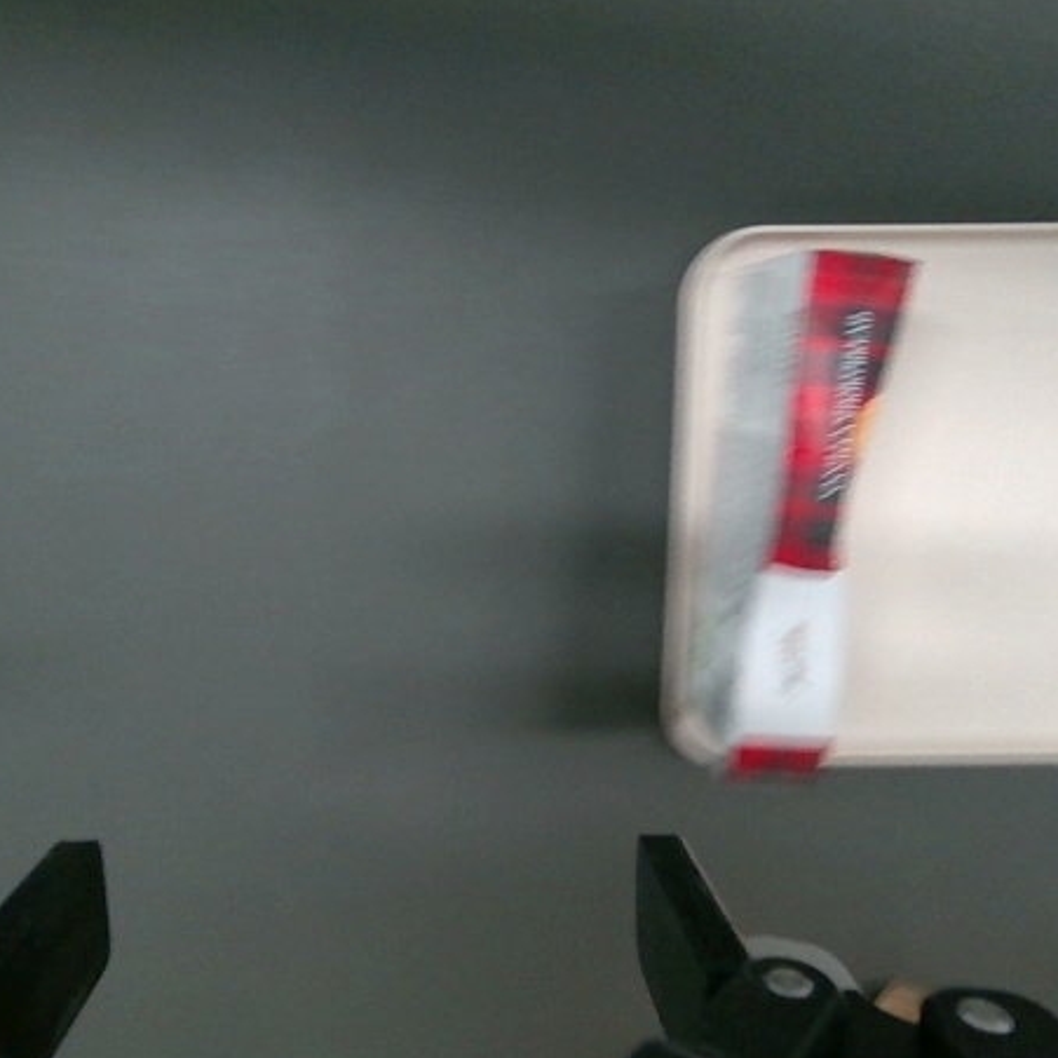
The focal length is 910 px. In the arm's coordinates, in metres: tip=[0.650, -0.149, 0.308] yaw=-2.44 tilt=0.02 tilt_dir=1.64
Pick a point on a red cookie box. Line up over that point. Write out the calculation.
Red cookie box: pixel (810, 505)
Going straight down, the gripper lands at: (410, 550)
Gap right in the picture ≈ 0.166 m
Gap up in the picture ≈ 0.031 m
Picture right, in the arm's axes = (cos(yaw), sin(yaw)) = (cos(-2.44), sin(-2.44)) = (-0.764, -0.645)
Picture up, in the arm's axes = (-sin(yaw), cos(yaw)) = (0.645, -0.764)
Move = gap right · picture right + gap up · picture up = 0.166 · (-0.764, -0.645) + 0.031 · (0.645, -0.764) = (-0.107, -0.131) m
Target = tip + move = (0.650, -0.149) + (-0.107, -0.131) = (0.543, -0.280) m
Length of the move = √((-0.107)² + (-0.131)²) = 0.169 m
Lined up before moving (within 0.02 m)? 0.169 ≥ 0.02, so no
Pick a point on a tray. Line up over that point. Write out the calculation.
Tray: pixel (1035, 496)
Going straight down, the gripper lands at: (410, 550)
Gap right in the picture ≈ 0.309 m
Gap up in the picture ≈ 0.025 m
Picture right, in the arm's axes = (cos(yaw), sin(yaw)) = (cos(-2.44), sin(-2.44)) = (-0.764, -0.645)
Picture up, in the arm's axes = (-sin(yaw), cos(yaw)) = (0.645, -0.764)
Move = gap right · picture right + gap up · picture up = 0.309 · (-0.764, -0.645) + 0.025 · (0.645, -0.764) = (-0.220, -0.218) m
Target = tip + move = (0.650, -0.149) + (-0.220, -0.218) = (0.430, -0.367) m
Length of the move = √((-0.220)² + (-0.218)²) = 0.310 m
Lined up before moving (within 0.02 m)? 0.310 ≥ 0.02, so no
